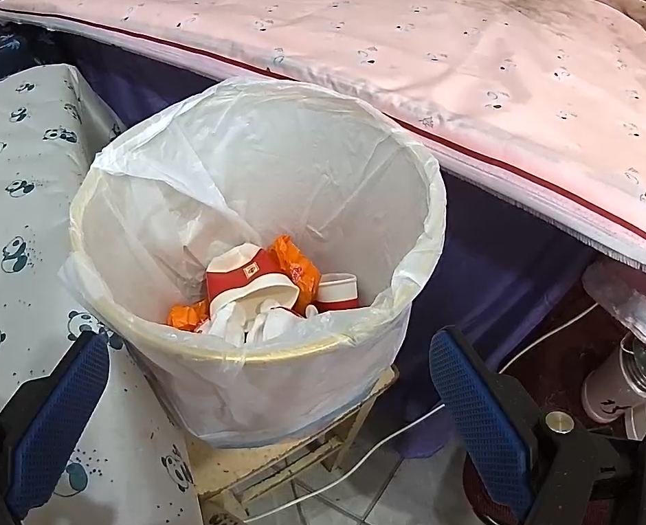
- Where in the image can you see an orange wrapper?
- (291, 264)
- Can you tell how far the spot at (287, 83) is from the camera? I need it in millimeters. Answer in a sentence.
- From the lens, the spot at (287, 83) is about 328mm away.
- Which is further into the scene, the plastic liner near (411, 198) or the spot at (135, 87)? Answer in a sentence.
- For the plastic liner near (411, 198) versus the spot at (135, 87), the deeper object is the spot at (135, 87).
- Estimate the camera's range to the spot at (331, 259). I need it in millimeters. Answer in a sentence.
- In this image, the depth of the spot at (331, 259) is roughly 438mm.
